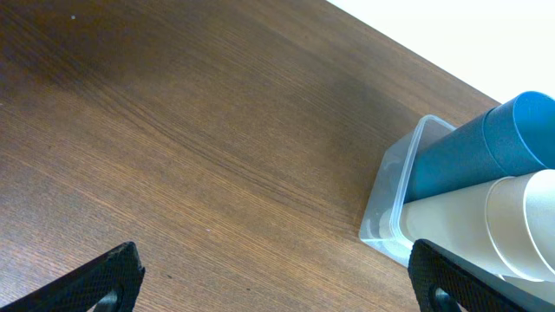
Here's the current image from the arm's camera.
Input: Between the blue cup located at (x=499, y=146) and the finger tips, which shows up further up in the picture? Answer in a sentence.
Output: In the picture, the blue cup located at (x=499, y=146) appears further up.
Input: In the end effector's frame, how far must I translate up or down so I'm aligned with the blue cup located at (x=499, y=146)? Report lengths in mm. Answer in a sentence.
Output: The gripper should go 37 millimeters down.
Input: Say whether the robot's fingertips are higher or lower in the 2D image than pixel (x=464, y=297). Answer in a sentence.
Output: In the 2D image, the robot's fingertips appear higher than pixel (x=464, y=297).
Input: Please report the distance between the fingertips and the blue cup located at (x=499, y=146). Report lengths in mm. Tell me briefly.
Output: 277 millimeters, roughly.
